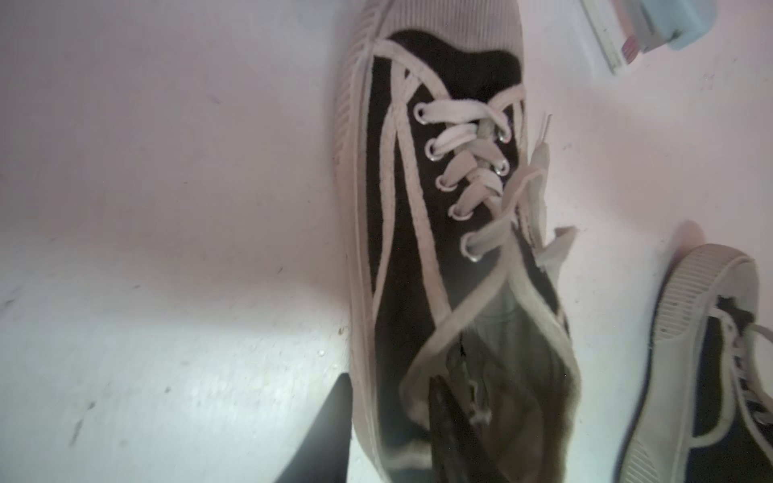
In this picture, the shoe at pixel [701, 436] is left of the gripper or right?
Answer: Right
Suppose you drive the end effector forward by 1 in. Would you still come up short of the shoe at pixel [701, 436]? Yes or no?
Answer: Yes
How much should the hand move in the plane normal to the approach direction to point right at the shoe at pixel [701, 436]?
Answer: Right by 9.5 in; down by 5.2 in
